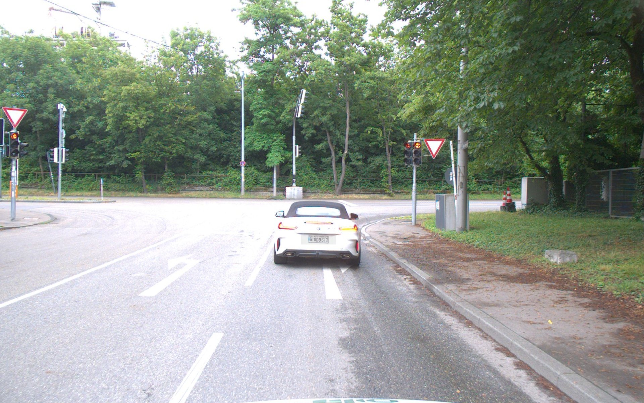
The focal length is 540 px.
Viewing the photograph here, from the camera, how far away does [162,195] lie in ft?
148

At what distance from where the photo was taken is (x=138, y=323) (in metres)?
6.19

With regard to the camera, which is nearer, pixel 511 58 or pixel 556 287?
pixel 556 287

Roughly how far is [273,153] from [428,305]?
129 ft

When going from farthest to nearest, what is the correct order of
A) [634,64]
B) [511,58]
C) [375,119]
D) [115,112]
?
[375,119]
[115,112]
[634,64]
[511,58]

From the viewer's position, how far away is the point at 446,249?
13.7 meters

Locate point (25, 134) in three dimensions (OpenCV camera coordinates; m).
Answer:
(-29.30, -5.94, 52.66)

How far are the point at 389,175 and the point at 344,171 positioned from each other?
3.87m

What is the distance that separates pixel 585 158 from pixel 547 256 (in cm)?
1279

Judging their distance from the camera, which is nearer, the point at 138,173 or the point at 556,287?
the point at 556,287

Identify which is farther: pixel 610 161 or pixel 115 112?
pixel 115 112

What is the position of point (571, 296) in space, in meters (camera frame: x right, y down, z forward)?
(3.38, 1.30, 7.52)

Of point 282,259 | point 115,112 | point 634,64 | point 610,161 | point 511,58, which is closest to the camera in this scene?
point 511,58

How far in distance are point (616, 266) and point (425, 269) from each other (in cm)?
324

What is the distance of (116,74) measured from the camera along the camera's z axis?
42509 mm

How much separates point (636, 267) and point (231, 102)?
4511 cm

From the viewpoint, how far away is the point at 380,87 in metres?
44.5

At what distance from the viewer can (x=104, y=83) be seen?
48173mm

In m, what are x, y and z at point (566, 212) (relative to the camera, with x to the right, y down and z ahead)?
(10.44, 0.58, 23.65)

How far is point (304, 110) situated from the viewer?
152ft

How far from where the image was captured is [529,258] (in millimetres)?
11347

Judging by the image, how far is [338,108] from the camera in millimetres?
46375

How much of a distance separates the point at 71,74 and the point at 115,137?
6.32m
